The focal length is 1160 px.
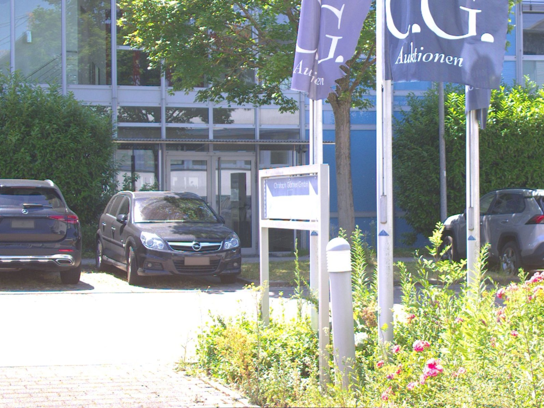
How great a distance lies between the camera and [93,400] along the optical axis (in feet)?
27.7

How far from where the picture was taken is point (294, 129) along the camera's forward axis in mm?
30914

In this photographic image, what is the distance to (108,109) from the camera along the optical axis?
25.3 m

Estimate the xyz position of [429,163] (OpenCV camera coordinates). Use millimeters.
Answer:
(3613, -922, 26637)

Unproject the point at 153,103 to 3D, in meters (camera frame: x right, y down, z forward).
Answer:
(-2.90, -2.43, 28.48)

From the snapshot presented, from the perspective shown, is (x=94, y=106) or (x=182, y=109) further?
(x=182, y=109)

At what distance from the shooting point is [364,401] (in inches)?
290

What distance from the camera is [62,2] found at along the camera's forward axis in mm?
29269

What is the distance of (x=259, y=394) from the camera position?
8603 mm

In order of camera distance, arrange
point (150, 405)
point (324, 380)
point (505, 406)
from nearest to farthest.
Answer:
point (505, 406) < point (324, 380) < point (150, 405)

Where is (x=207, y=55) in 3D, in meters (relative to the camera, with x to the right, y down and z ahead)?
(-1.14, -2.63, 20.74)

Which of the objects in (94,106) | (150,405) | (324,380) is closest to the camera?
(324,380)

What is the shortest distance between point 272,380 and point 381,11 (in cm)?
303

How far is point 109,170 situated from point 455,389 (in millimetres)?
19003

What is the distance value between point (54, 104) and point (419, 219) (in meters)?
8.93

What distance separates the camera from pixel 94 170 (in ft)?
78.6

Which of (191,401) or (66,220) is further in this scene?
(66,220)

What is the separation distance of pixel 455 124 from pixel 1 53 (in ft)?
37.8

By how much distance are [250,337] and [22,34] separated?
2054cm

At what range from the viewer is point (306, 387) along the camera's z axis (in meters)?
8.24

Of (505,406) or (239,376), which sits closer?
(505,406)

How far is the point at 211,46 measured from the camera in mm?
21668

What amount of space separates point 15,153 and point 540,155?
11671 millimetres
